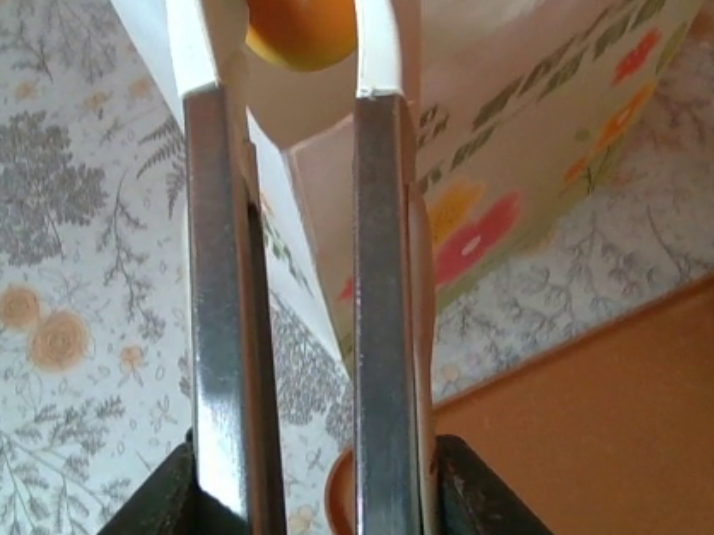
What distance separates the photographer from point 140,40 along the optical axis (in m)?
0.22

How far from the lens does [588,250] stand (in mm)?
418

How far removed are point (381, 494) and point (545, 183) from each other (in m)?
0.28

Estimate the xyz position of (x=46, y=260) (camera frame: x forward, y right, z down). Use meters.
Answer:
(0.438, -0.212, -0.004)

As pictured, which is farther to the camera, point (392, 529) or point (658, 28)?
point (658, 28)

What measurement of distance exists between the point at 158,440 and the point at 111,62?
29.3 cm

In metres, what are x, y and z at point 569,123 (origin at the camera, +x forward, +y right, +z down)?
(0.286, 0.089, -0.061)

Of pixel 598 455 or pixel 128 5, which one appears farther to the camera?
pixel 598 455

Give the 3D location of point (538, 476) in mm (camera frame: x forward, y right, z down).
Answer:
(366, 96, 111)

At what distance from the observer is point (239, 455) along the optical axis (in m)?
0.08

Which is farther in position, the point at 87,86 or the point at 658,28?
the point at 87,86

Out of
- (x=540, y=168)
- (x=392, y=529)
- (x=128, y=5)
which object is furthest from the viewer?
(x=540, y=168)

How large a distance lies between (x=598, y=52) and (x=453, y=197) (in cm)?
7.3

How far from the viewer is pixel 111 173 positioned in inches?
18.14

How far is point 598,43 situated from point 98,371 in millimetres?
332

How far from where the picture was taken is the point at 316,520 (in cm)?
36.7

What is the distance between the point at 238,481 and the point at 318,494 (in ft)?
1.02

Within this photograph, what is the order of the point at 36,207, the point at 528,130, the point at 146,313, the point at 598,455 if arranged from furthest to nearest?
the point at 36,207
the point at 146,313
the point at 598,455
the point at 528,130

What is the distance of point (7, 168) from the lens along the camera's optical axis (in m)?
0.47

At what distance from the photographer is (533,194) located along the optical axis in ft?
1.10

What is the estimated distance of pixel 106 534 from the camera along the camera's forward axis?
65mm

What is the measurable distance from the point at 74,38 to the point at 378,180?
19.94 inches

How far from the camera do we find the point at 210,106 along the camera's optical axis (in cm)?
9.4
